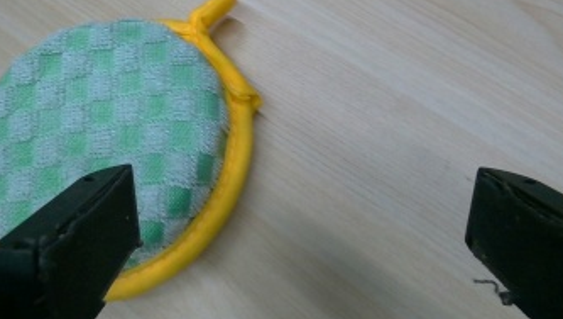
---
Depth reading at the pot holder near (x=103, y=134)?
0.135 m from the camera.
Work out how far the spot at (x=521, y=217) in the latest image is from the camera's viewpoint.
I'd estimate 0.075 m.
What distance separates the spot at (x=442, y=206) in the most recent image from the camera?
Roughly 0.151 m from the viewpoint.
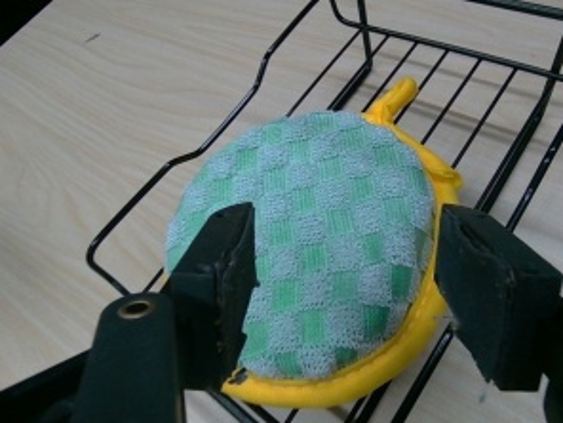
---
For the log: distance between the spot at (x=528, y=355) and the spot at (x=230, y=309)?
About 0.052 m apart.
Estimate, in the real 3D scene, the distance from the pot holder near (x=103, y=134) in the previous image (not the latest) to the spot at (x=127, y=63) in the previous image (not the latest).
~0.030 m
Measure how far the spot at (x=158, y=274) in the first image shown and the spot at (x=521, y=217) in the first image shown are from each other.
Straight line: 0.114 m.
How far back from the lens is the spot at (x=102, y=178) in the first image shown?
Somewhere near 0.081 m.
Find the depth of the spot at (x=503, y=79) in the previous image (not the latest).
That's 0.164 m.
